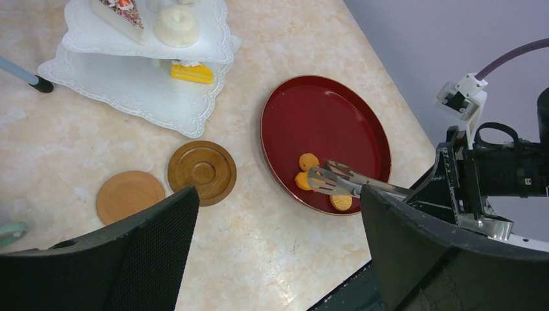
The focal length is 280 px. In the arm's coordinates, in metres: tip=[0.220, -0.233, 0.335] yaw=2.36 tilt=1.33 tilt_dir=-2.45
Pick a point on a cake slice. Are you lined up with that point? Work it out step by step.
Cake slice: pixel (188, 70)
Where the gripper would land if lowered straight down: (196, 252)
Error right in the picture ≈ -0.057 m
Error up in the picture ≈ 0.294 m
Picture right, in the arm's axes = (cos(yaw), sin(yaw)) = (cos(2.36), sin(2.36)) = (-0.710, 0.704)
Picture up, in the arm's axes = (-sin(yaw), cos(yaw)) = (-0.704, -0.710)
Move = error right × picture right + error up × picture up = -0.057 × (-0.710, 0.704) + 0.294 × (-0.704, -0.710) = (-0.167, -0.249) m
New position = tip + move = (0.220, -0.233) + (-0.167, -0.249) = (0.053, -0.482) m
Distance to move = √((-0.167)² + (-0.249)²) = 0.300 m
Lined up (within 0.02 m)? 0.300 ≥ 0.02, so no
